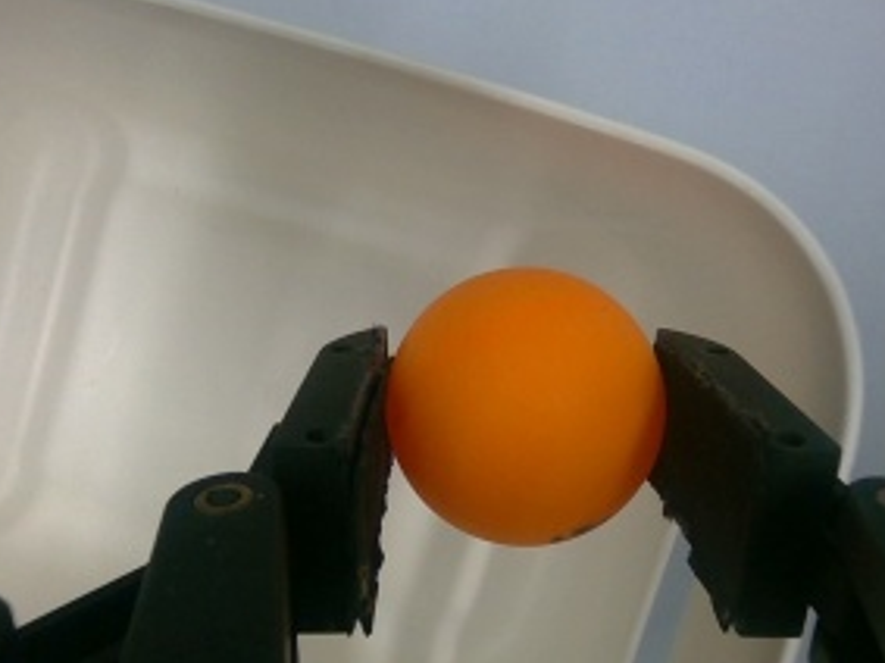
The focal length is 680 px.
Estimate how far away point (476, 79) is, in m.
0.239
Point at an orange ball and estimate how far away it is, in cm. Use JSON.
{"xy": [523, 408], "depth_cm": 7.9}
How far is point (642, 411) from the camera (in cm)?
8.5
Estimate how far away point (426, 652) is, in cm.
25.8
